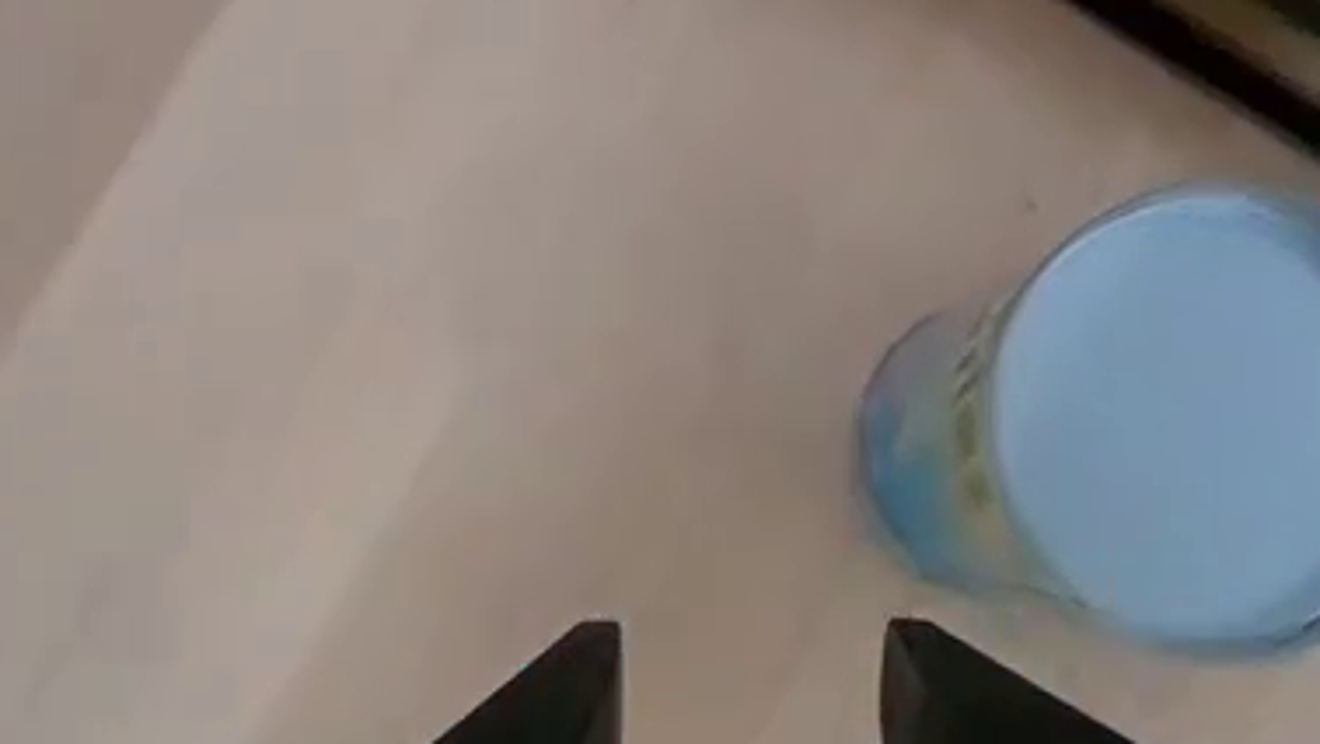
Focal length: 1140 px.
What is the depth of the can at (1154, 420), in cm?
16.2
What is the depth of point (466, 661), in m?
0.25
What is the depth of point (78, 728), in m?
0.25
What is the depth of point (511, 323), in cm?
25.3
